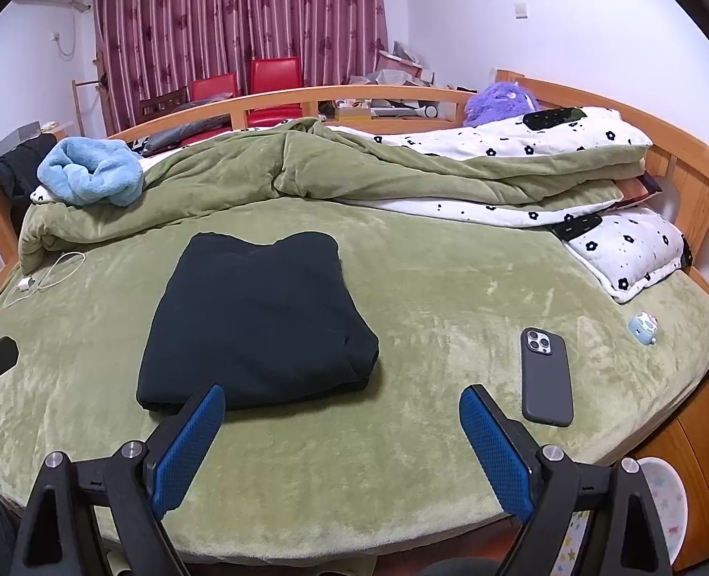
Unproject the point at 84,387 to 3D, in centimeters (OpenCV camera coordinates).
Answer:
(-39.9, 14.3, 31.2)

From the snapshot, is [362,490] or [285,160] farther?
[285,160]

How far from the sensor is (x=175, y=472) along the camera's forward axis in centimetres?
6.4

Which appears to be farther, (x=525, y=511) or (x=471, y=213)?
(x=471, y=213)

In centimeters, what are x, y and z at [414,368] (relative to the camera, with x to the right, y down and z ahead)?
(7.2, 9.5, 35.7)

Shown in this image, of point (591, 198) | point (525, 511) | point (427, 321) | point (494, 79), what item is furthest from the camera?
point (494, 79)

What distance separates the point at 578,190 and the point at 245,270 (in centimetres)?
76.0

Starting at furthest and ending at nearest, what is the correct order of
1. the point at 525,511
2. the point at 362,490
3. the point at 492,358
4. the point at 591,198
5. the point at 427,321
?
1. the point at 591,198
2. the point at 427,321
3. the point at 492,358
4. the point at 362,490
5. the point at 525,511

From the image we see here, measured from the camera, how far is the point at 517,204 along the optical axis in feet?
2.215

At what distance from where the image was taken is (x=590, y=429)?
272 mm

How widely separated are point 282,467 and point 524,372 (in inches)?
12.07

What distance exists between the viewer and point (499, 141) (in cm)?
67.9

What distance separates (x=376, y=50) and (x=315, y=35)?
0.512 meters

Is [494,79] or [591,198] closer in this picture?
[591,198]

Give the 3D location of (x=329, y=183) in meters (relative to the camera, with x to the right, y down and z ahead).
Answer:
(-0.057, -0.243, 0.696)

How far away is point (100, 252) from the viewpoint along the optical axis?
0.619 meters

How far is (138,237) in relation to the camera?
66.2 centimetres

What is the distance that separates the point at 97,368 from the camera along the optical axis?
13.51 inches

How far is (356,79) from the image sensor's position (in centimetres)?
200.4

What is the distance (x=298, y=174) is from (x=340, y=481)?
667mm

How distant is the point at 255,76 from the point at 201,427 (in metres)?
2.396

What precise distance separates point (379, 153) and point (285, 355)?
2.029 feet

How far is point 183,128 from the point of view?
1515 millimetres
